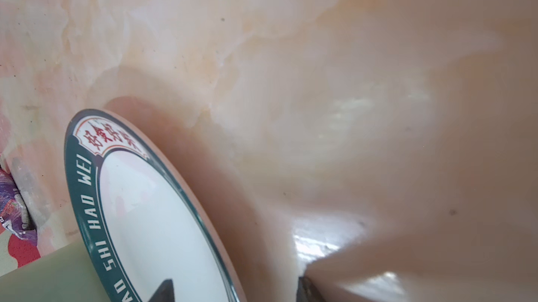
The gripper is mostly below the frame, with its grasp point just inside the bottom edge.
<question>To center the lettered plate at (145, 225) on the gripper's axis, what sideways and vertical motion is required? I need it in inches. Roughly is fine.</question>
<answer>2 in left and 1 in down</answer>
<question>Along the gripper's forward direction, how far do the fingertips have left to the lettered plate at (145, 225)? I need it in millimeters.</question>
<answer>60 mm</answer>
